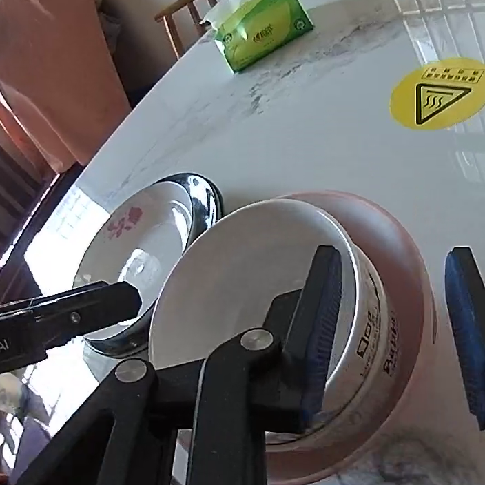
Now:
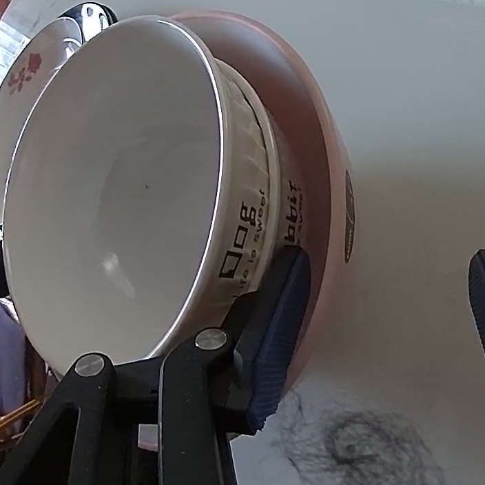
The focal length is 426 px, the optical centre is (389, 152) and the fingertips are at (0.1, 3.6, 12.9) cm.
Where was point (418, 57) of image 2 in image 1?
[476, 222]
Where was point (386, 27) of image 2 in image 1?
[447, 202]
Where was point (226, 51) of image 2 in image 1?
[348, 225]
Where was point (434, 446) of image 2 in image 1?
out of view
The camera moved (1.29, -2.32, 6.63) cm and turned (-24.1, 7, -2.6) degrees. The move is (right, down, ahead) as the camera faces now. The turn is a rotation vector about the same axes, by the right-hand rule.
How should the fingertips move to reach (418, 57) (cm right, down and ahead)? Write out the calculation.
Match in image 1: (476, 222)
Lens distortion: too large to triangulate
Depth: about 19.6 cm
Right of the camera = (x - centre x) * depth / focal length = (418 - 389) * 19.6 / 426 = 1.3 cm
Down from the camera = (y - centre y) * depth / focal length = (57 - 152) * 19.6 / 426 = -4.4 cm
From the fingertips = (right, down, depth) - fingertips = (1.3, -4.4, 19.6) - (0.1, 3.6, 12.9) = (1.2, -8.0, 6.7) cm
If I closed now, would that point be between the fingertips? no
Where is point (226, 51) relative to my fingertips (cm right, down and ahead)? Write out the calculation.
Match in image 1: (348, 225)
Lens distortion: too large to triangulate
Depth: about 13.6 cm
Right of the camera: about -5.6 cm
Down from the camera: about -3.5 cm
From the fingertips = (right, down, depth) - fingertips = (-5.6, -3.5, 13.6) - (0.1, 3.6, 12.9) = (-5.7, -7.1, 0.7) cm
If I closed now, would that point be between the fingertips? no
